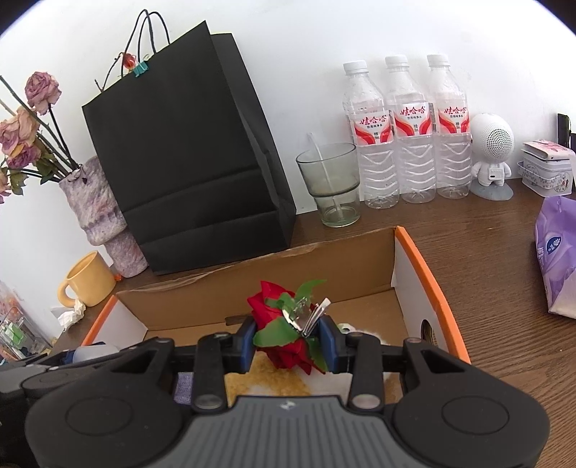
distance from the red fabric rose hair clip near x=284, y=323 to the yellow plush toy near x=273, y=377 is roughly 5cm
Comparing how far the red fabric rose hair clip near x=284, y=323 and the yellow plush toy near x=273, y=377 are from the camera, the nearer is the red fabric rose hair clip.
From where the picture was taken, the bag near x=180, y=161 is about 32cm away.
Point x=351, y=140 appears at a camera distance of 38cm.
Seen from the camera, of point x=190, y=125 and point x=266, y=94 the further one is point x=266, y=94.
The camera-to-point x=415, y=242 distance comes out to 31cm.
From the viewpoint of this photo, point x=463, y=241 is 28cm away.
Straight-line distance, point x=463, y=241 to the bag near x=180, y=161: 38cm.
